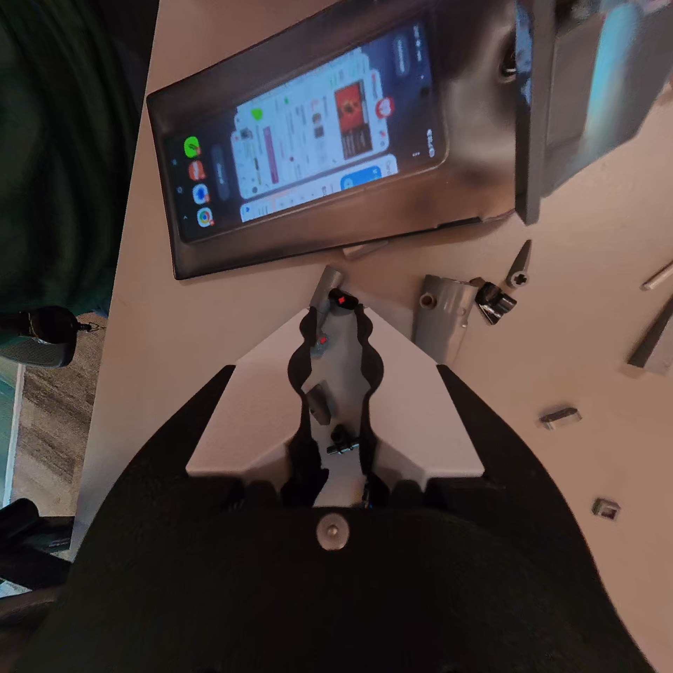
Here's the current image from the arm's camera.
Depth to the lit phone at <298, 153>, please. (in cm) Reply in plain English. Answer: From the viewpoint of this photo, the lit phone at <298, 153> is 14.3 cm away.
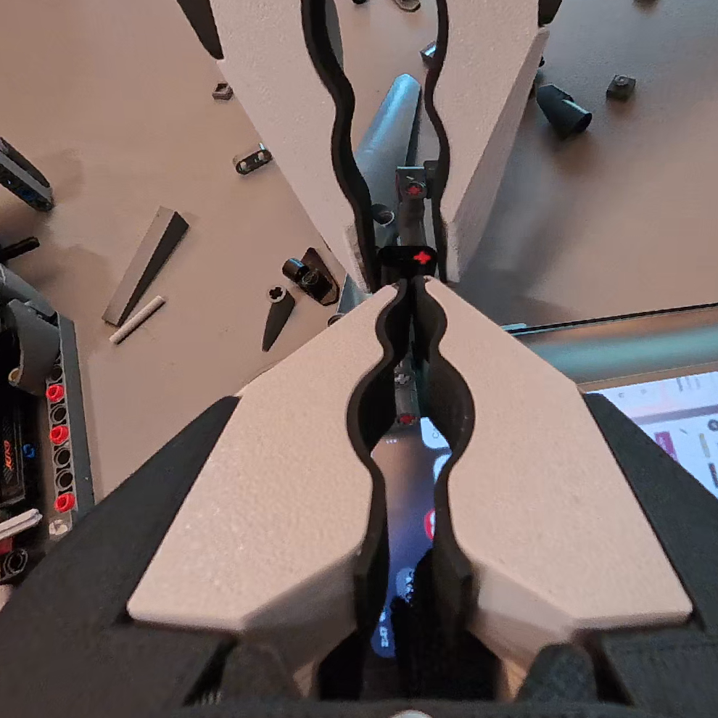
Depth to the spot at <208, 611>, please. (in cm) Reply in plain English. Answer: From the viewpoint of this photo, the spot at <208, 611> is 6.7 cm away.
